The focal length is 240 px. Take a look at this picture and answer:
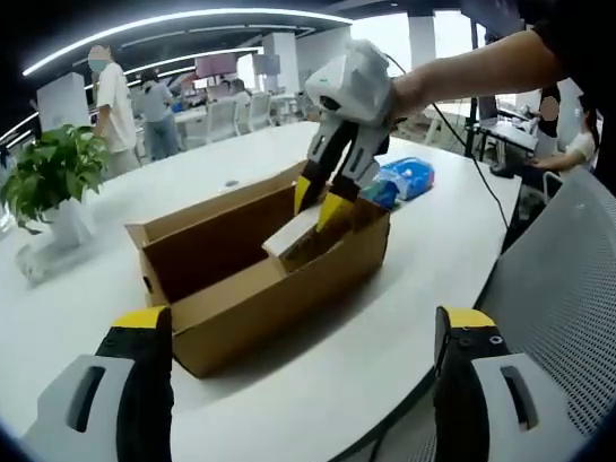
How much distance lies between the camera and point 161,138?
225.5 centimetres

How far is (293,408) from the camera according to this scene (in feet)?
0.603

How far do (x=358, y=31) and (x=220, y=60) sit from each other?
384.7 centimetres

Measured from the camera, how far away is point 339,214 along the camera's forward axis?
254mm

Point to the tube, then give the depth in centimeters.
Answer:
(292,234), 25.8 centimeters

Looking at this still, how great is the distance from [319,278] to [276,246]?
0.056m

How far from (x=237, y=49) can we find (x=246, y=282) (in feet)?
24.023

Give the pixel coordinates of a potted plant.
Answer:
(52, 172)

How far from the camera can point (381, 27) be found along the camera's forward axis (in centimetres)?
382.1

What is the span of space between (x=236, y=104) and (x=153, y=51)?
4423mm

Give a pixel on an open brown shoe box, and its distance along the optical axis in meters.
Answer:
(256,272), 0.339 meters

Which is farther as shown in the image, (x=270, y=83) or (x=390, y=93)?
(x=270, y=83)

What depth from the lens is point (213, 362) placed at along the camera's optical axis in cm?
20.3

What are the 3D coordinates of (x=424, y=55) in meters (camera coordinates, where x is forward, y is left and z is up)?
(3.609, -2.542, 3.618)

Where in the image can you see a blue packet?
(407, 174)

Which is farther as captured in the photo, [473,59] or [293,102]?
[293,102]

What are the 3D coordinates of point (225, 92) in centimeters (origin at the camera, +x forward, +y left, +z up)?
(291.2, 120.1, 200.5)

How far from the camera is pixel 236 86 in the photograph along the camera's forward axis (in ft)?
8.658

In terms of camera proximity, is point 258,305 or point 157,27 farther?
point 157,27

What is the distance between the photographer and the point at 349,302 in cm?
28.9

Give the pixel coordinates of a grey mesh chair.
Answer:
[593,285]

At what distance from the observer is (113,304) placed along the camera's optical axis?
277 millimetres
